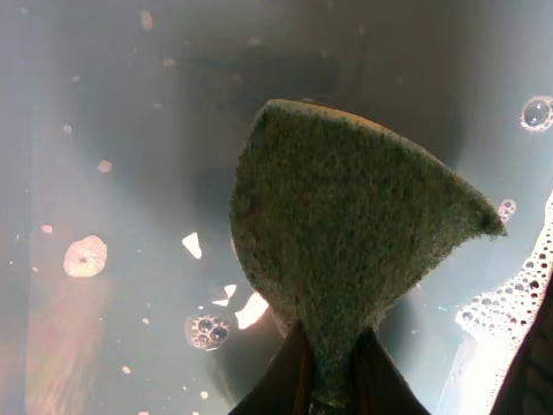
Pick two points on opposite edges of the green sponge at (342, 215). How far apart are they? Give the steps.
True span ≈ 5.0 cm
Endpoints: (265, 299), (410, 141)
Span in the image = sqrt((410 - 265)^2 + (299 - 141)^2) = 214 px
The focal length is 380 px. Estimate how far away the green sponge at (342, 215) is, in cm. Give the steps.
Distance from the camera = focal length * true span / span in the image = 380 * 5.0 / 214 = 8.9 cm
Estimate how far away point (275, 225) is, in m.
0.085
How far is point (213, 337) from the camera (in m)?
0.118
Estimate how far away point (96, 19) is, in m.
0.089
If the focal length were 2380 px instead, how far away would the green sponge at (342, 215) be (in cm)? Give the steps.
Distance from the camera = focal length * true span / span in the image = 2380 * 5.0 / 214 = 55.6 cm
